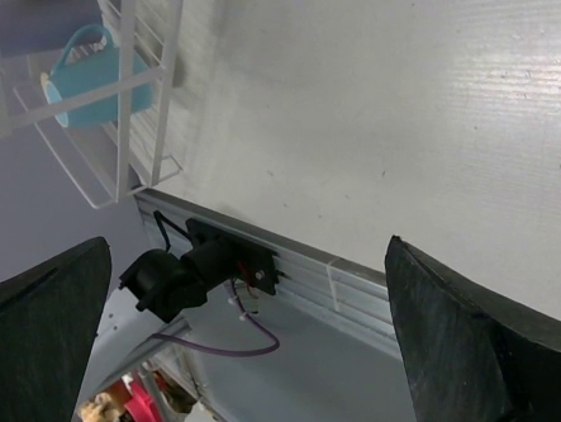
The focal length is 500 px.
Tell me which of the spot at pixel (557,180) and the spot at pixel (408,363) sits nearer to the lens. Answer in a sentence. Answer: Of the two, the spot at pixel (557,180) and the spot at pixel (408,363), the one nearest the camera is the spot at pixel (408,363).
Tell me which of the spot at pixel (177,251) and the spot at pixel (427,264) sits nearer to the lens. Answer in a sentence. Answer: Of the two, the spot at pixel (177,251) and the spot at pixel (427,264), the one nearest the camera is the spot at pixel (427,264).
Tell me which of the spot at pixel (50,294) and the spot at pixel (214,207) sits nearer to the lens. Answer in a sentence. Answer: Of the two, the spot at pixel (50,294) and the spot at pixel (214,207), the one nearest the camera is the spot at pixel (50,294).
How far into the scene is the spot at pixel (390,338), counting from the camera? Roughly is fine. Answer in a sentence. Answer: From where the picture was taken, the spot at pixel (390,338) is about 53 centimetres away.
